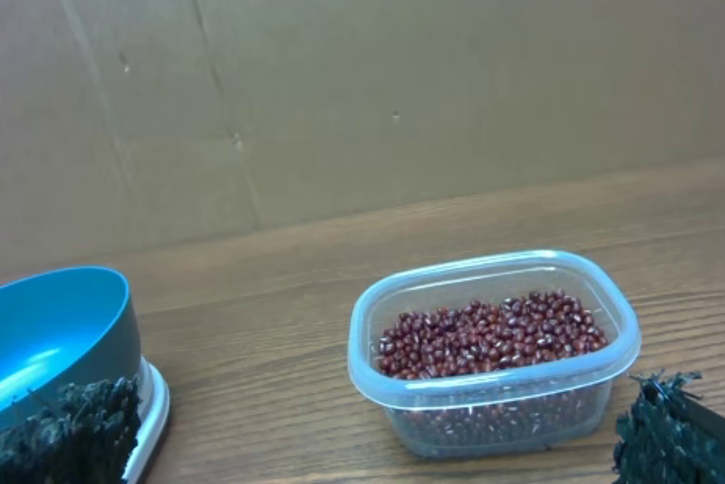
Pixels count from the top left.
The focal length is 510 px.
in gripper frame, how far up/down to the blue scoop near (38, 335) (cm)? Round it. Down 17 cm.
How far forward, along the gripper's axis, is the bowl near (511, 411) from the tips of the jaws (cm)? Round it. 13 cm.
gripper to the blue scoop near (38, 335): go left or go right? Left.
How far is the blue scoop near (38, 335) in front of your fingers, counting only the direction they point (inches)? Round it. 9 in.
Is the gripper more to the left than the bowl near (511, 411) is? Yes.
